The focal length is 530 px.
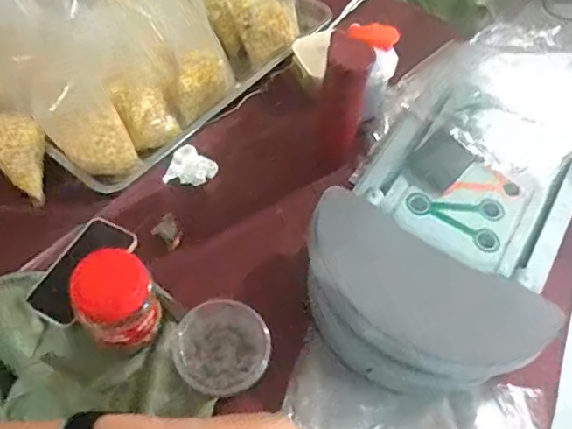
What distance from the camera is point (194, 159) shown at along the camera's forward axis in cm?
84.2

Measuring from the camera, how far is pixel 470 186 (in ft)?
2.589

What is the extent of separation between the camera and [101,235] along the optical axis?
2.456ft

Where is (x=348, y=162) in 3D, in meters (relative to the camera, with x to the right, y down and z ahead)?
(0.104, -0.087, 0.885)

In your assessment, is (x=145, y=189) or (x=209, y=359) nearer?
(x=209, y=359)

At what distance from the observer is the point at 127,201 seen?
2.716 ft

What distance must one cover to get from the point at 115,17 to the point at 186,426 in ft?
2.225

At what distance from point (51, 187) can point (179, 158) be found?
7.61 inches

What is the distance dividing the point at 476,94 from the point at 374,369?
19.07 inches

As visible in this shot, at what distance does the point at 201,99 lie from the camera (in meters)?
0.844

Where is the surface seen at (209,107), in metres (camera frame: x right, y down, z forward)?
(-0.124, -0.173, 0.856)

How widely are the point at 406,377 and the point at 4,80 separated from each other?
2.545 ft

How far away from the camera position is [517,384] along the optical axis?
695 mm

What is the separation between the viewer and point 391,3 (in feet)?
3.702

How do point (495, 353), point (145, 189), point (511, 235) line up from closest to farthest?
point (495, 353) < point (511, 235) < point (145, 189)

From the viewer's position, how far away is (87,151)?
2.432 feet

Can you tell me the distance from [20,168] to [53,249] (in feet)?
0.424

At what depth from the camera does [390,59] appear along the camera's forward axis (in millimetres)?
783

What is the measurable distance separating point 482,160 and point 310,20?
17.46 inches

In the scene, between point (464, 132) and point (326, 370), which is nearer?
point (326, 370)

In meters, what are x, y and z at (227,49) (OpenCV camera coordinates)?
(-0.107, -0.303, 0.974)

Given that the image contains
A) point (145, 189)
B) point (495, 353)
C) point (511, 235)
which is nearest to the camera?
point (495, 353)

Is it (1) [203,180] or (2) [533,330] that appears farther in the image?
(1) [203,180]
